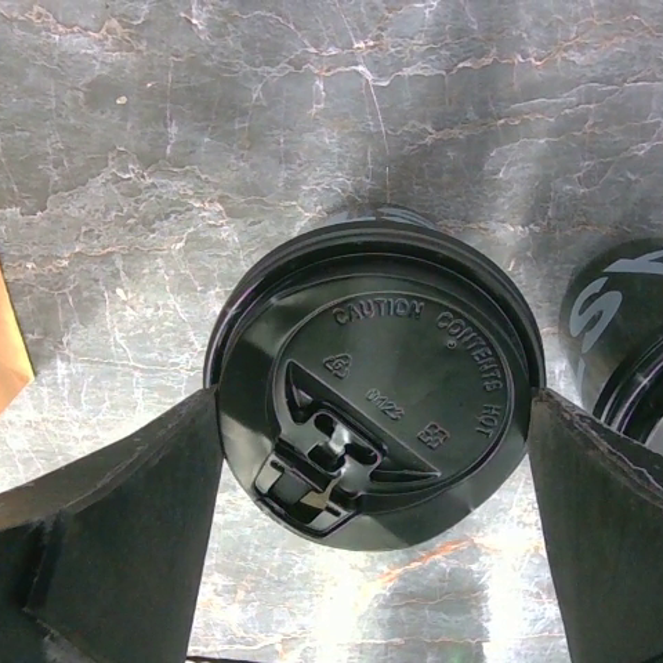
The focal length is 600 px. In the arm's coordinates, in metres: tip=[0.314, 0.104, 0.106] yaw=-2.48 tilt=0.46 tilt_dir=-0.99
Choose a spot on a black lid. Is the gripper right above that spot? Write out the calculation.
Black lid: at (375, 355)
Where the gripper would land: (376, 400)
Error right in the image ≈ 0.000 m
Error up in the image ≈ 0.014 m
Image right, in the arm's axes = (cos(yaw), sin(yaw)) = (cos(-2.48), sin(-2.48)) = (-0.789, -0.614)
Image up, in the arm's axes = (-sin(yaw), cos(yaw)) = (0.614, -0.789)
Move = error right × image right + error up × image up = 0.000 × (-0.789, -0.614) + 0.014 × (0.614, -0.789) = (0.009, -0.011) m
New position = tip + move = (0.314, 0.104) + (0.009, -0.011) = (0.323, 0.093) m
Length of the move = √(0.009² + (-0.011)²) = 0.014 m
Lined up (within 0.02 m)? 0.014 < 0.02, so yes
